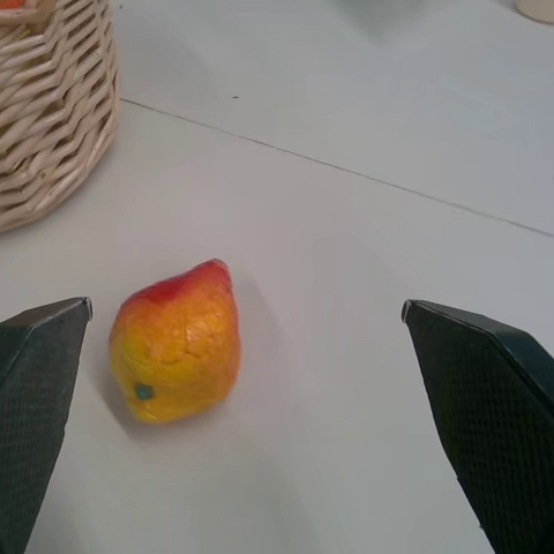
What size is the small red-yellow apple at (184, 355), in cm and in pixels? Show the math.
Real size ~ 5.0 cm
Edge pixels: (154, 284), (208, 409)
Apparent size = sqrt((208 - 154)**2 + (409 - 284)**2) = 136 px
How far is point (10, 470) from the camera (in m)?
0.064
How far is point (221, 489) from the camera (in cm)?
16.6
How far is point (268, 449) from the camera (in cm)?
17.6
